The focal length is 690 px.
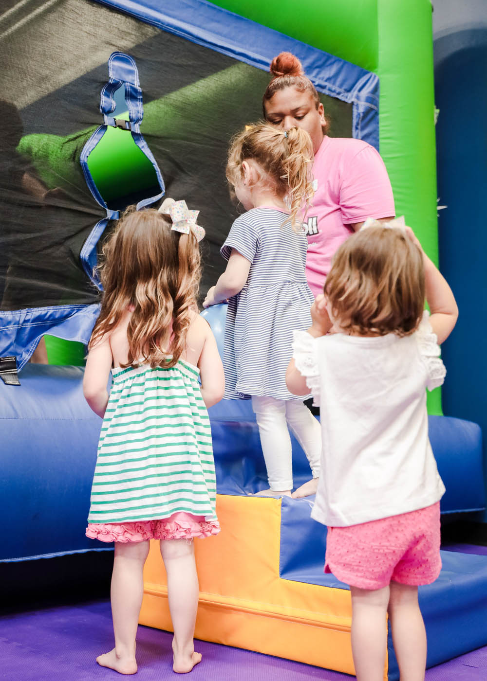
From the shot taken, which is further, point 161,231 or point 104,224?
point 104,224

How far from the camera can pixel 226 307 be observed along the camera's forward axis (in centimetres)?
212

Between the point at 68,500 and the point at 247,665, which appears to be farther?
the point at 68,500

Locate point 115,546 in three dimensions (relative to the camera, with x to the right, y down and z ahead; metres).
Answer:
(-0.24, 0.39, 1.31)

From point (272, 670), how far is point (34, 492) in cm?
68

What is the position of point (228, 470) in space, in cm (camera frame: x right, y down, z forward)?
(-4, 33, 175)

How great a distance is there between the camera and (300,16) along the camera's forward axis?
2.51 m

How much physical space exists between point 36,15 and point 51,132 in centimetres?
31

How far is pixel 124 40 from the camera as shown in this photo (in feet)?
6.63

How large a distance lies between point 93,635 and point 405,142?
7.03ft

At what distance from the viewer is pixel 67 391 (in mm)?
1757

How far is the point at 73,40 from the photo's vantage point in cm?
192

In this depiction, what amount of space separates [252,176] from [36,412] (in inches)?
31.6

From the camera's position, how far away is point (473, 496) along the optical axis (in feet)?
8.30

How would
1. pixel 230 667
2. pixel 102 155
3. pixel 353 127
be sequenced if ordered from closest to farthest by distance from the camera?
pixel 230 667
pixel 102 155
pixel 353 127

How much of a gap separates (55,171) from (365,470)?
127 centimetres

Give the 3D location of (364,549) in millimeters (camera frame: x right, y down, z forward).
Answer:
(179, 310, 1014)

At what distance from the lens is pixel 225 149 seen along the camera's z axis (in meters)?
2.26

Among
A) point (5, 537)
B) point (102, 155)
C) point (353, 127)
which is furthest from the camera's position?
point (353, 127)

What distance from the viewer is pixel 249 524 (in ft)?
4.70

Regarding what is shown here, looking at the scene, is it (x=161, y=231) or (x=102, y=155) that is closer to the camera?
(x=161, y=231)

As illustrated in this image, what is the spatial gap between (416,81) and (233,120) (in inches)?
37.4

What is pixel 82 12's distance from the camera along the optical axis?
1938 millimetres
